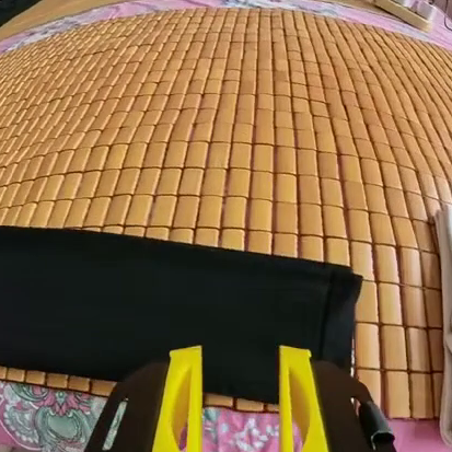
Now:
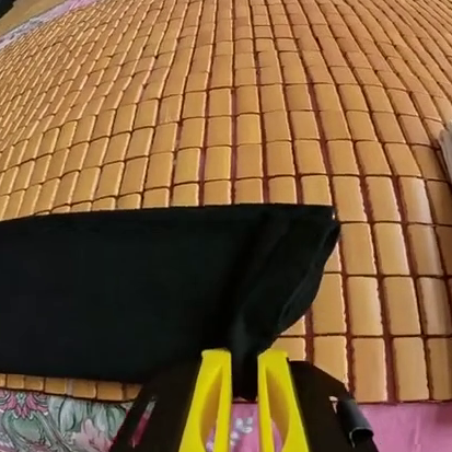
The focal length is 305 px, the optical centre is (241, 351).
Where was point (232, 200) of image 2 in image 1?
[272, 251]
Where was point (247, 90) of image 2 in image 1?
[286, 150]
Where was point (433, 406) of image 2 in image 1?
[412, 423]
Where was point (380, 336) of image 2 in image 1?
[377, 369]
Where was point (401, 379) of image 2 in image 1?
[390, 401]
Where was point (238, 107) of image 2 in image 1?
[277, 166]
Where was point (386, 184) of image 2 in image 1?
[391, 252]
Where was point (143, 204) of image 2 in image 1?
[196, 240]
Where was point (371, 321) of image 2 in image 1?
[371, 357]
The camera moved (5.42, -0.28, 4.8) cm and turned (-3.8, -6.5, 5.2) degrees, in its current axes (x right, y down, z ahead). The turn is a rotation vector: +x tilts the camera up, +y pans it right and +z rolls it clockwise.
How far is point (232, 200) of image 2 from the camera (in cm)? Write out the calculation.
Same point in image 1: (272, 251)
Lens distortion: too large to triangulate
Depth by eye ≈ 20.3 cm
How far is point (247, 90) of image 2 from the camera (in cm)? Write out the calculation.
Same point in image 1: (286, 150)
Lens distortion: too large to triangulate
Depth by eye ≈ 22.1 cm
